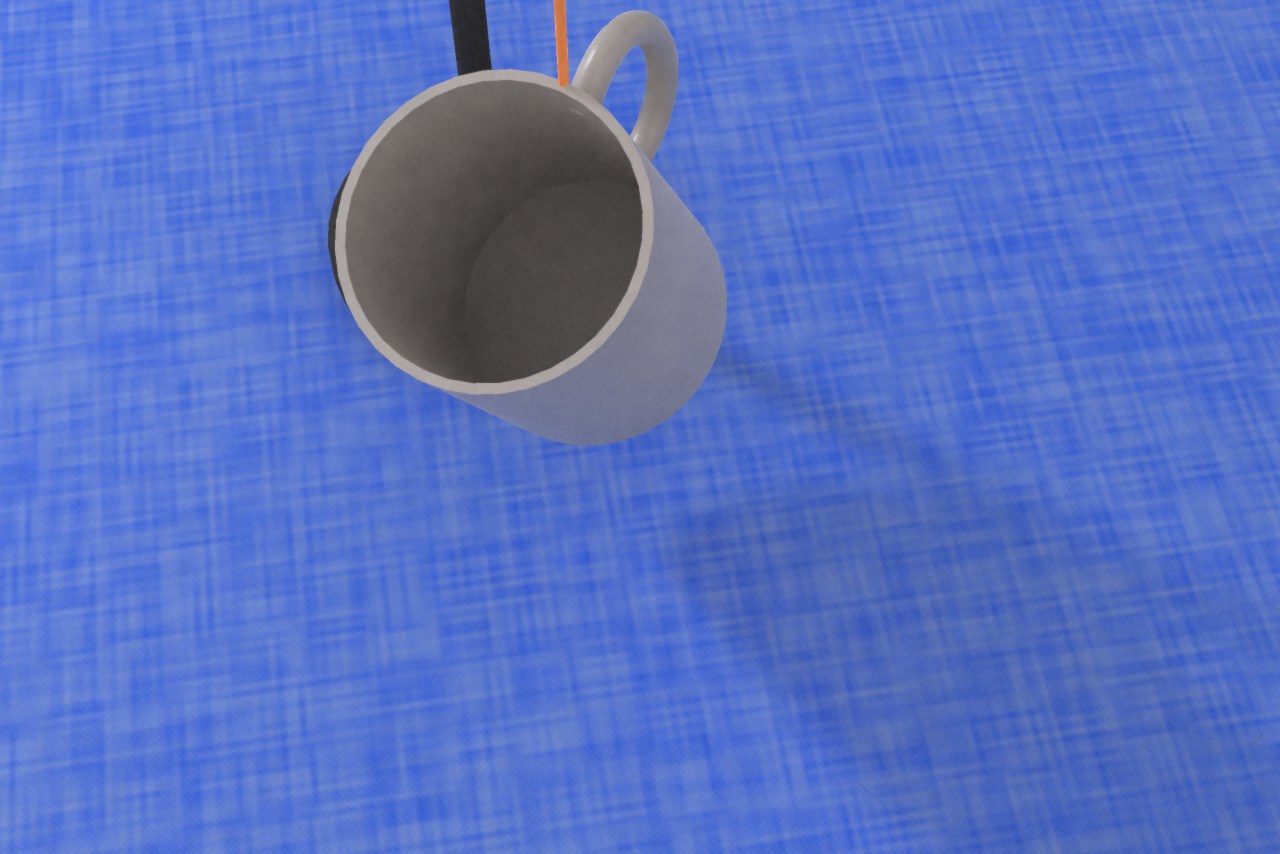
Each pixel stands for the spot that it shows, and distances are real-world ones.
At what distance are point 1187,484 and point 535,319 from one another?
23.3 centimetres

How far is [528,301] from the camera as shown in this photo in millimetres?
622

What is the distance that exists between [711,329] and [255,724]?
19.4 cm

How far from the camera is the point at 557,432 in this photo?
58.5 cm

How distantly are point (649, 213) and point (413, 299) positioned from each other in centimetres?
10.2

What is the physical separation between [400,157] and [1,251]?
0.796ft

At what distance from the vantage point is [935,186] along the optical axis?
727mm

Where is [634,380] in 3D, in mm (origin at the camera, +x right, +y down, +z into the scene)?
(-2, -13, 550)

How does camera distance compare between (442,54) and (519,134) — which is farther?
(442,54)

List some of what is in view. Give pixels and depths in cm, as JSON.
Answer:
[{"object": "mug", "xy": [536, 247], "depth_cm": 62.4}]

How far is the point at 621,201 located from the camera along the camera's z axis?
61.9 centimetres

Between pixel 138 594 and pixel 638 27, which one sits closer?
pixel 638 27

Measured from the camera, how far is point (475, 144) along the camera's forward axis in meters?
0.565

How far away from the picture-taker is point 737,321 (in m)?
0.695

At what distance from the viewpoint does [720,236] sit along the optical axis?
2.346 ft

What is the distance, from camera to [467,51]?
2.023ft

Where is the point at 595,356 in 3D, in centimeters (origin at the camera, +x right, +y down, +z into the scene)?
(-1.2, -1.9, 50.7)

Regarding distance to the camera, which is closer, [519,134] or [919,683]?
[519,134]
